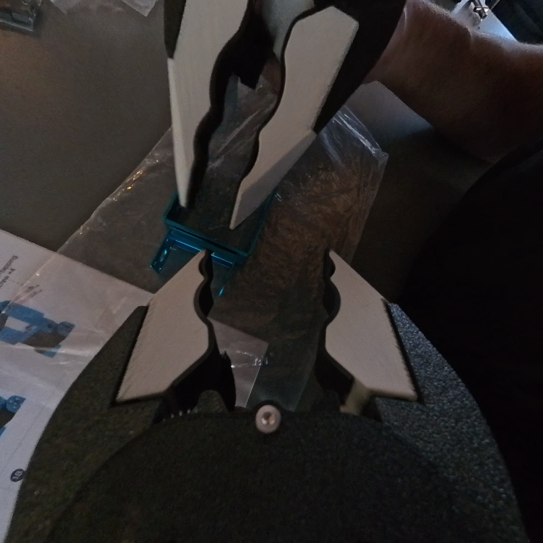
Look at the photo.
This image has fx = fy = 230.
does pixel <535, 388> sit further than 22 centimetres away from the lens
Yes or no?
No
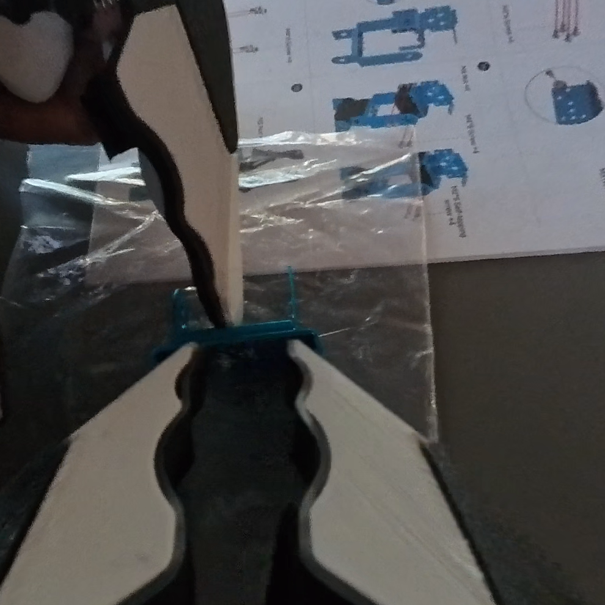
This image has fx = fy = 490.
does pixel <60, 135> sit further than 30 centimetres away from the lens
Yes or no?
No
